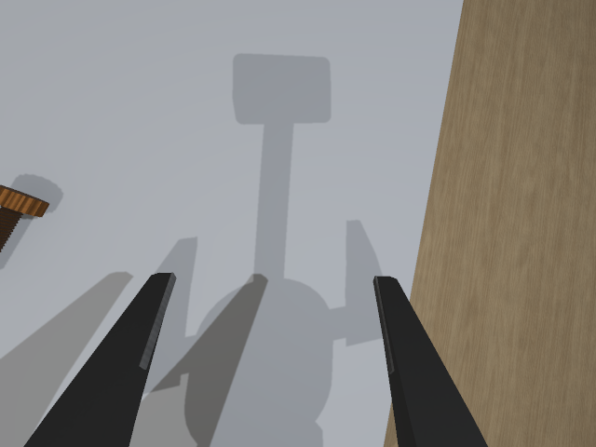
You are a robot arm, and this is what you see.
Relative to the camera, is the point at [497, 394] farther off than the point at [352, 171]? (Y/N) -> Y
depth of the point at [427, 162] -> 19.8 centimeters.
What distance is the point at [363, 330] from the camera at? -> Estimated at 17.5 centimeters.
